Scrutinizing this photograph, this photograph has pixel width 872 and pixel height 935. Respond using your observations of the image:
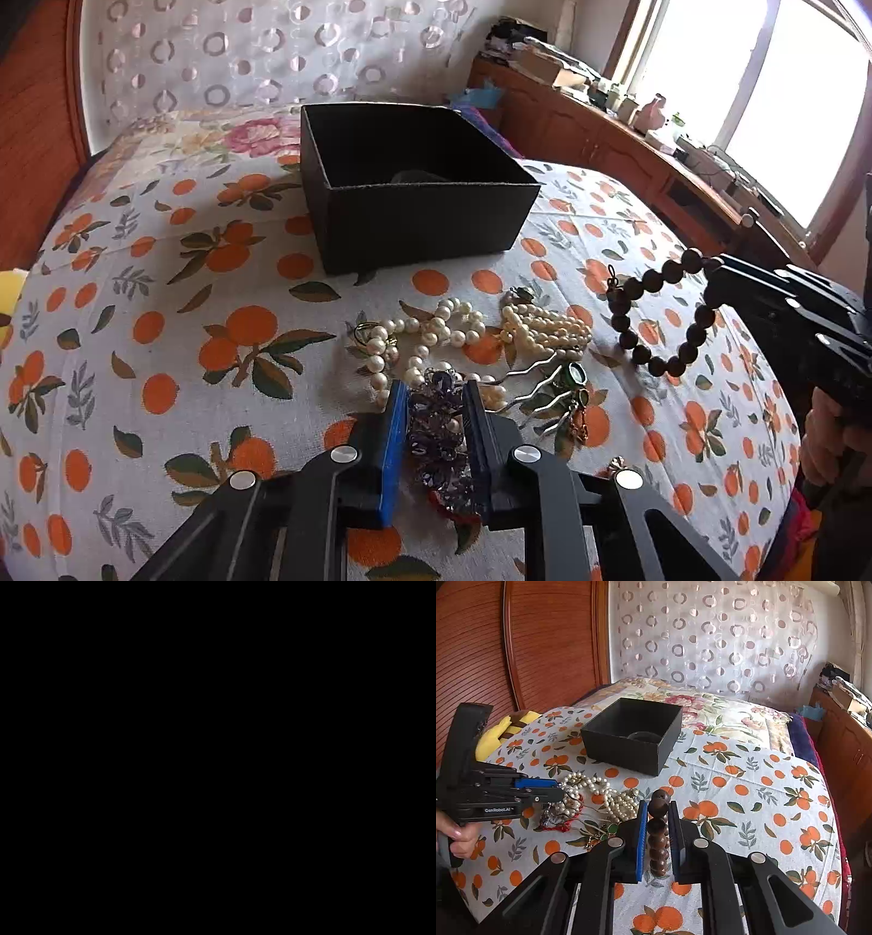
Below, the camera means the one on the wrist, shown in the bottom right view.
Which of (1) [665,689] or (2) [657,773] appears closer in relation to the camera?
(2) [657,773]

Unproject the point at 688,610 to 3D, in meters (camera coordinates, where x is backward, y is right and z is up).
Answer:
(-1.484, 0.349, 1.559)

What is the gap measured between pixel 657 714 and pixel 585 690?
112.2 centimetres

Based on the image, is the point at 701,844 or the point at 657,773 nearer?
the point at 701,844

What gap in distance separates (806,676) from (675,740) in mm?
2076

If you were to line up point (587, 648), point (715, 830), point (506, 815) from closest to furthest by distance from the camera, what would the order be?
point (506, 815)
point (715, 830)
point (587, 648)

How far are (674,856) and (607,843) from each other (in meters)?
0.031

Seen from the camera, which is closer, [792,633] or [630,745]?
[630,745]

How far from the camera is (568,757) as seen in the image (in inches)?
11.79

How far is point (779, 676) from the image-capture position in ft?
4.932

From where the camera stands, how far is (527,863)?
15.1cm

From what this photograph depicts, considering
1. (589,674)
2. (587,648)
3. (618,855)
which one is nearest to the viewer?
(618,855)

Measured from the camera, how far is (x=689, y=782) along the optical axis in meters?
0.253

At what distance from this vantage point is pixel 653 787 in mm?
247

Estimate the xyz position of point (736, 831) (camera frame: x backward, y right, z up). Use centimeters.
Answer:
(-19.0, 9.6, -8.6)

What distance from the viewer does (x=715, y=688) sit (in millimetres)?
1915

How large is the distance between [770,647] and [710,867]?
2122mm

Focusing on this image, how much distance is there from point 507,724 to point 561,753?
423 mm

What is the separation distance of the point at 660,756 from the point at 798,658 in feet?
6.839

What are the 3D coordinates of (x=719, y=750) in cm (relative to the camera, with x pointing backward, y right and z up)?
(-30.9, 11.5, 1.4)

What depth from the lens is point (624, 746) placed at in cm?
24.6

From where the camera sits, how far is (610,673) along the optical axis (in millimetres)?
2249

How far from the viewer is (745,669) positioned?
1.647m
